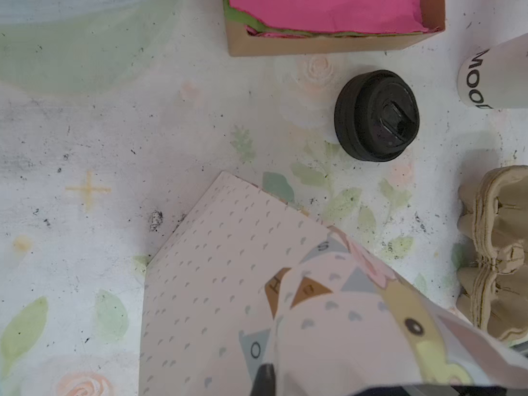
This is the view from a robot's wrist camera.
Question: How much is the width of the black lid? Answer in millimetres.
Answer: 90 mm.

